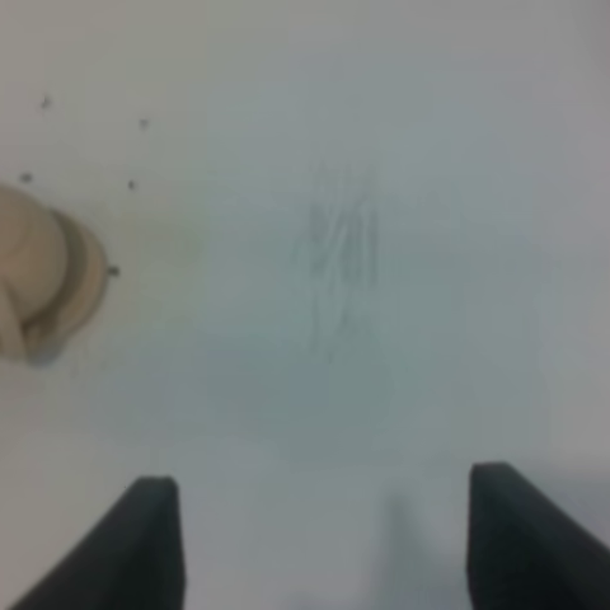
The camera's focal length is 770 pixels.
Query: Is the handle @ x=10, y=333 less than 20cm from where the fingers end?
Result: no
